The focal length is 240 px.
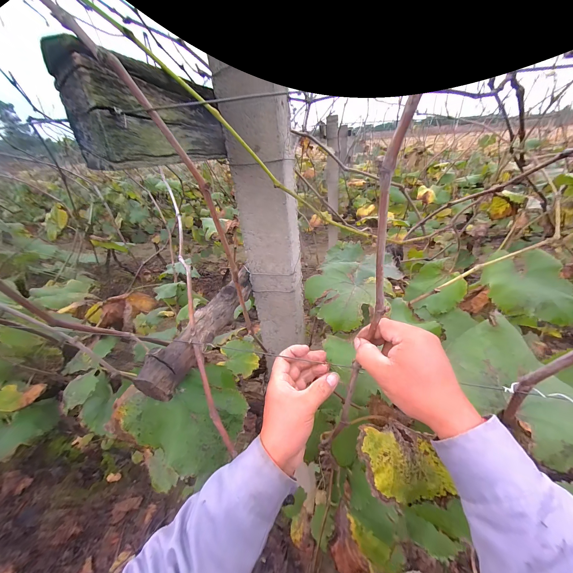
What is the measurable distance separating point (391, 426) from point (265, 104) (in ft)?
1.63

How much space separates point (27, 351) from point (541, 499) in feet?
3.44

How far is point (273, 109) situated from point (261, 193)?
0.12 meters

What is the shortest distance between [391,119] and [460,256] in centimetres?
114.9

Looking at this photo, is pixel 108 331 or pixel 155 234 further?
pixel 155 234

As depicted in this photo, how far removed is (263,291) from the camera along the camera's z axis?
1.823ft

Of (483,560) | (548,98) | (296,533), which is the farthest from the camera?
(548,98)

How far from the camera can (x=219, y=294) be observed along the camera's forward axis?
1.526ft

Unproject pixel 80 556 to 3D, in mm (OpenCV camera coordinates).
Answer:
(-915, 1196, 1075)

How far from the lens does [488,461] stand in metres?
0.21

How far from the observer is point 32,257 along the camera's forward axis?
3.900ft

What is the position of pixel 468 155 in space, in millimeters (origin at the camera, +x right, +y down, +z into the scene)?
(1153, -829, 1534)

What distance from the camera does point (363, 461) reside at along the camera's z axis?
31.0 centimetres

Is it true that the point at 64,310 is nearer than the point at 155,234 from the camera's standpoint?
Yes

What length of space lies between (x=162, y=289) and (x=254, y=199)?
1.823ft

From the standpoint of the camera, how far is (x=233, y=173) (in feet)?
1.36

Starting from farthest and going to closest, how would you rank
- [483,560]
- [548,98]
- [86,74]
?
1. [548,98]
2. [483,560]
3. [86,74]

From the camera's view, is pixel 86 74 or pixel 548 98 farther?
pixel 548 98

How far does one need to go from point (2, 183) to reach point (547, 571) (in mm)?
2645

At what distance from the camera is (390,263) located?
658 millimetres

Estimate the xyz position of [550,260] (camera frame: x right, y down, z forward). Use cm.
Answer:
(62.4, -6.2, 57.3)

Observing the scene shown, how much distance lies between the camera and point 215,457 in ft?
1.20

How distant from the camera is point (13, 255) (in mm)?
1049
